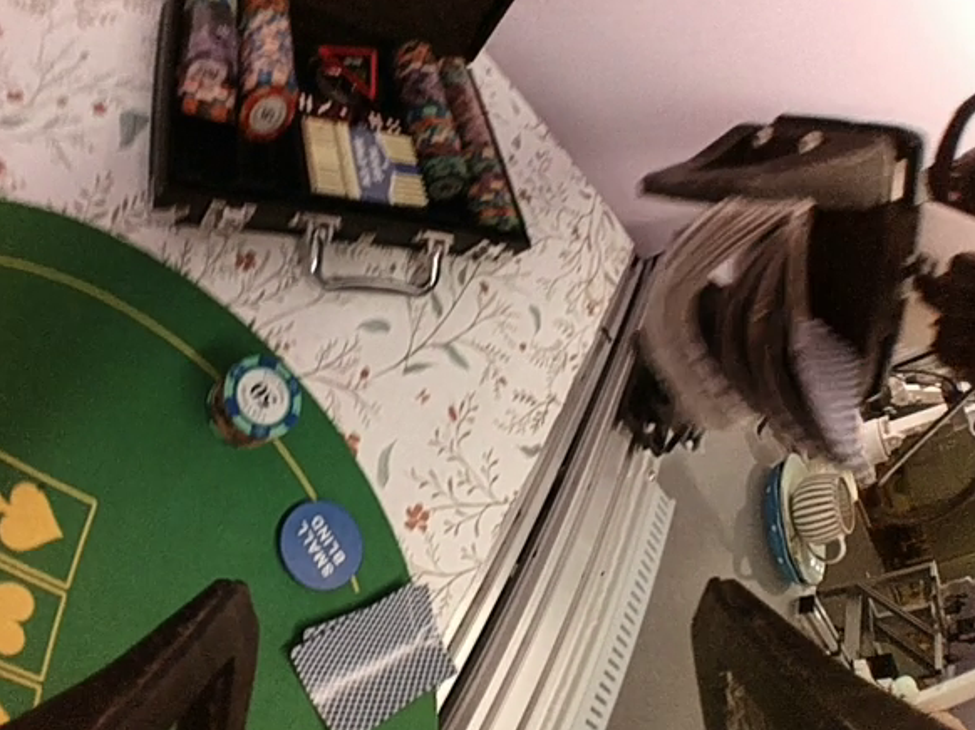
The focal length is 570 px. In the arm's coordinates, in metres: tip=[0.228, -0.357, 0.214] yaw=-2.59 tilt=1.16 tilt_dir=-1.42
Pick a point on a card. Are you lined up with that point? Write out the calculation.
Card: pixel (27, 516)
Going straight down, the gripper lands at: (188, 610)
Error right in the picture ≈ -0.083 m
Error up in the picture ≈ 0.024 m
Picture right, in the arm's axes = (cos(yaw), sin(yaw)) = (cos(-2.59), sin(-2.59)) = (-0.852, -0.524)
Picture up, in the arm's axes = (-sin(yaw), cos(yaw)) = (0.524, -0.852)
Move = error right × picture right + error up × picture up = -0.083 × (-0.852, -0.524) + 0.024 × (0.524, -0.852) = (0.083, 0.023) m
New position = tip + move = (0.228, -0.357) + (0.083, 0.023) = (0.311, -0.334) m
Distance to move = √(0.083² + 0.023²) = 0.086 m
Lined up (within 0.02 m)? 0.086 ≥ 0.02, so no
